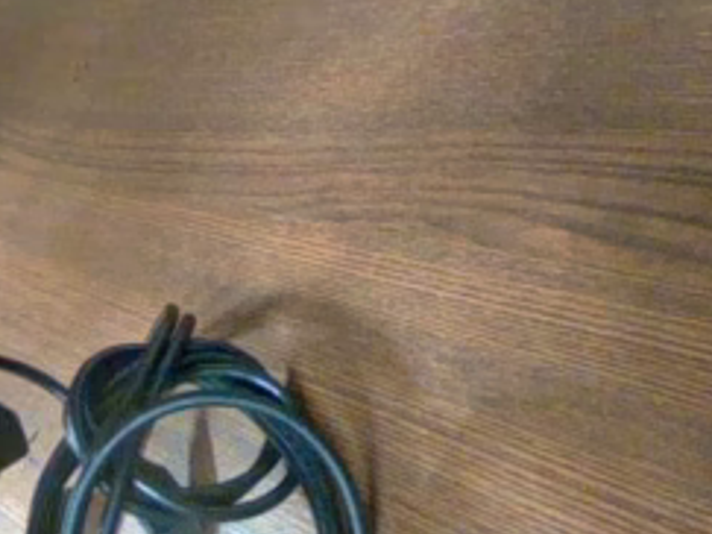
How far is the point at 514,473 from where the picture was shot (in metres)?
0.291

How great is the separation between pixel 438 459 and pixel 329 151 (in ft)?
0.466

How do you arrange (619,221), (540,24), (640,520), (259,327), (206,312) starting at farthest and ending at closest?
1. (206,312)
2. (259,327)
3. (540,24)
4. (619,221)
5. (640,520)

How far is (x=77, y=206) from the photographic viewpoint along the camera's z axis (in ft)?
1.697

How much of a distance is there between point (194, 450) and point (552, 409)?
15.9 cm

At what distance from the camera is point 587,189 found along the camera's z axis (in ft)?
1.007

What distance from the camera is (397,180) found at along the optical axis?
14.26 inches

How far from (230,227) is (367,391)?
0.389 ft

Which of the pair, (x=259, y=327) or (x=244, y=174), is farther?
(x=244, y=174)

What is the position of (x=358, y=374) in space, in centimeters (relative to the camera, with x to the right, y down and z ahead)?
(0.0, 3.7, 34.3)

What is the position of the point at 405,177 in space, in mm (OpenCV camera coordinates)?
(18, -34, 361)

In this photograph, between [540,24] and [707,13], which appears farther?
[540,24]

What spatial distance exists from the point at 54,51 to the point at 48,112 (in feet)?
0.173

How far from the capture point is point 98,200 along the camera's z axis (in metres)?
0.504

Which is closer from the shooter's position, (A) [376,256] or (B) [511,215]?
(B) [511,215]

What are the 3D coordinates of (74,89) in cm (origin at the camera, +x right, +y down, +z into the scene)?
(-17.4, -11.0, 57.0)

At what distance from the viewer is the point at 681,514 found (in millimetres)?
257

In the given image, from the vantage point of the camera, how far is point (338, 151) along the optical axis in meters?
0.391

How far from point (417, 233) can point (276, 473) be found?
10.1 centimetres

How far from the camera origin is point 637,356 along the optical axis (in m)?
0.278

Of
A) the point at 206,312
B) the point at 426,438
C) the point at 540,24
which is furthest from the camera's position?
the point at 206,312

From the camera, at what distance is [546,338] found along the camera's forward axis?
299mm
